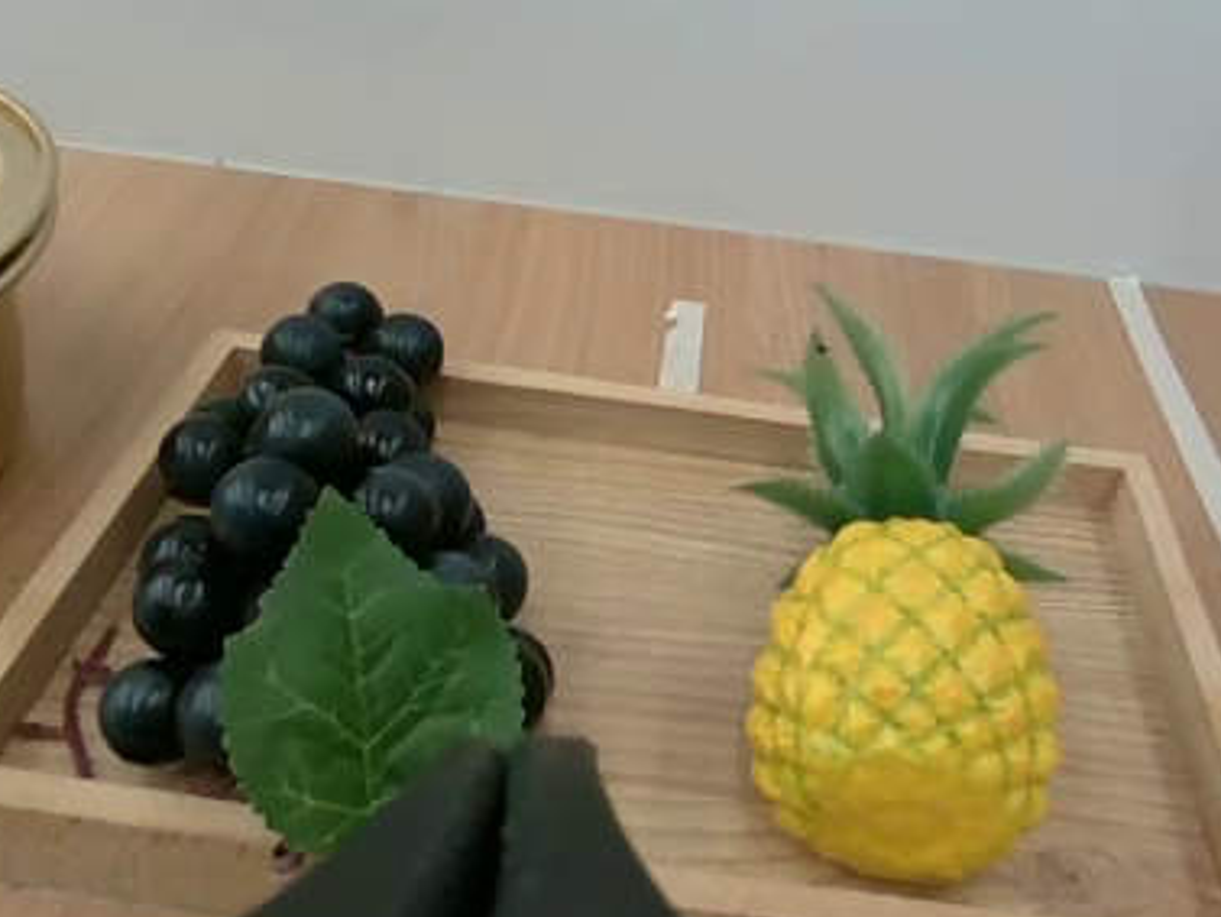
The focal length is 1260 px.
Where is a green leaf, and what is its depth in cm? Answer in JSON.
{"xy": [367, 665], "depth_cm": 22.1}
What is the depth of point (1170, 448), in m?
0.392
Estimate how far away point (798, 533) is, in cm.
32.8
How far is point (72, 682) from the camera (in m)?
0.264
